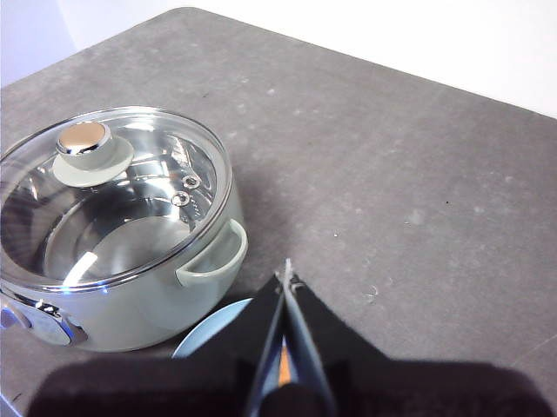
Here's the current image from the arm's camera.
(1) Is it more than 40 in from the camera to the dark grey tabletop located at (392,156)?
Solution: No.
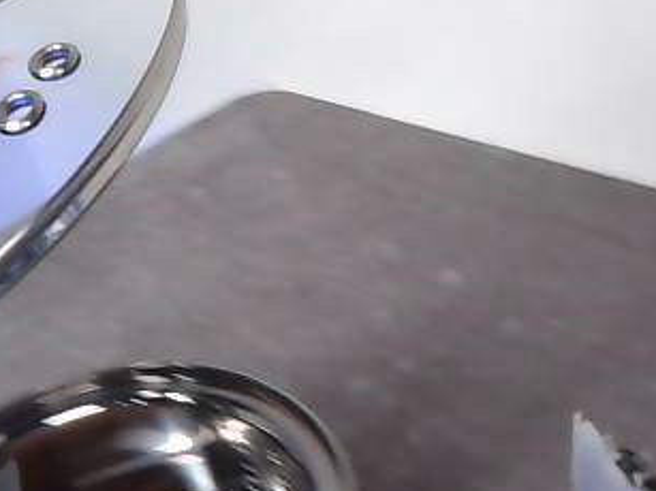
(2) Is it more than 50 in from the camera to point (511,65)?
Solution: No.
